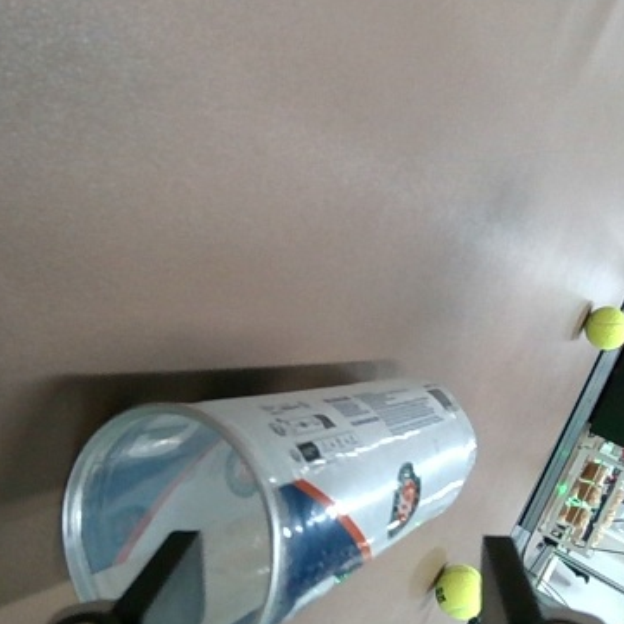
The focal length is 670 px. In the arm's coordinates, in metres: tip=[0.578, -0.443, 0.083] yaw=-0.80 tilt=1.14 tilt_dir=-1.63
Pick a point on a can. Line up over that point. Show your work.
Can: pixel (299, 483)
Going straight down, the gripper lands at: (112, 435)
Error right in the picture ≈ 0.020 m
Error up in the picture ≈ -0.007 m
Picture right, in the arm's axes = (cos(yaw), sin(yaw)) = (cos(-0.80), sin(-0.80)) = (0.697, -0.717)
Picture up, in the arm's axes = (-sin(yaw), cos(yaw)) = (0.717, 0.697)
Move = error right * picture right + error up * picture up = 0.020 * (0.697, -0.717) + (-0.007) * (0.717, 0.697) = (0.009, -0.019) m
Target = tip + move = (0.578, -0.443) + (0.009, -0.019) = (0.587, -0.462) m
Distance to move = sqrt(0.009^2 + (-0.019)^2) = 0.021 m
Lined up already (within 0.02 m)? 0.021 >= 0.02, so no
